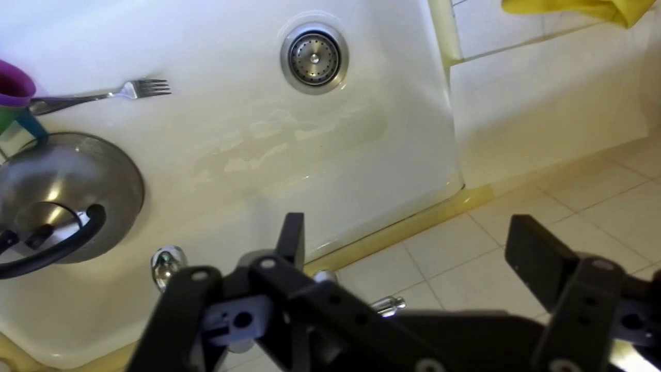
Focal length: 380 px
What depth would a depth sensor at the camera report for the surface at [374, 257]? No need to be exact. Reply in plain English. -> From the lens, the surface at [374, 257] is about 57cm away.
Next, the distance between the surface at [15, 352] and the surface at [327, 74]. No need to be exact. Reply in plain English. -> Measured point to point, the surface at [15, 352] and the surface at [327, 74] are 63cm apart.
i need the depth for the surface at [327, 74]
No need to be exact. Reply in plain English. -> In camera coordinates, the surface at [327, 74] has a depth of 63cm.
